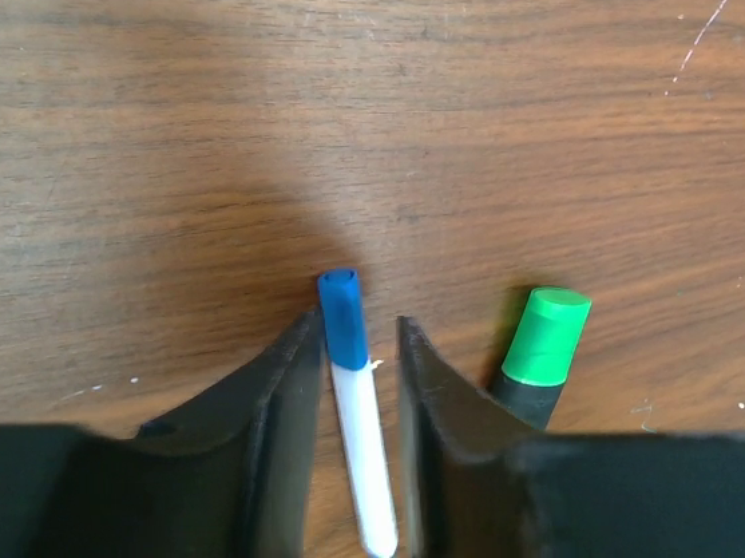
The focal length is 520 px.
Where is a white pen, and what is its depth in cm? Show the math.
Pixel: (368, 478)
Endpoints: (338, 417), (378, 411)
Size in pixels = sqrt((378 - 338)**2 + (417 - 411)**2) = 40 px
Physical size ~ 1.3 cm
Depth = focal length * physical size / size in pixels = 520 * 1.3 / 40 = 16.9 cm
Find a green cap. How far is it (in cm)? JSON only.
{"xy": [546, 333], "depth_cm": 17.9}
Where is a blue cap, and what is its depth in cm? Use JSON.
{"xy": [341, 315], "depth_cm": 15.7}
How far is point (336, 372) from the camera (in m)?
0.17
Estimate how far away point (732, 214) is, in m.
0.21
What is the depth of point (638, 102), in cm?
18.0
